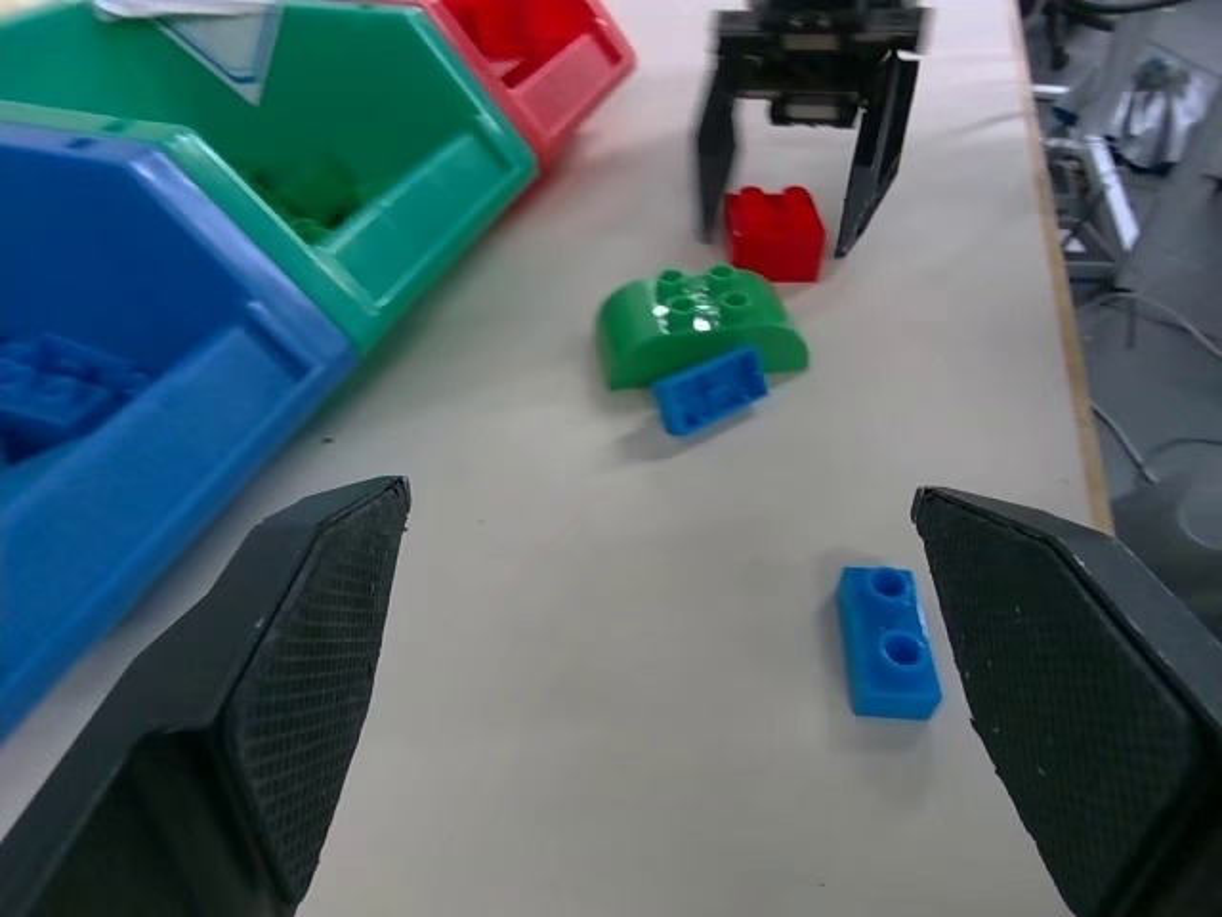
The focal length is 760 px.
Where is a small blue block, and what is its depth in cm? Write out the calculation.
Position in the image: (888, 660)
Edge pixels: (878, 568), (898, 717)
Apparent span = √((898 - 878)² + (717 - 568)²) = 150 px
Real span ≈ 3.2 cm
Distance = focal length × real span / apparent span = 760 × 3.2 / 150 = 16.2 cm
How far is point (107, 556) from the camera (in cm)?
14.5
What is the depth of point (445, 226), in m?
0.236
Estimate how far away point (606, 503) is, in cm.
19.3
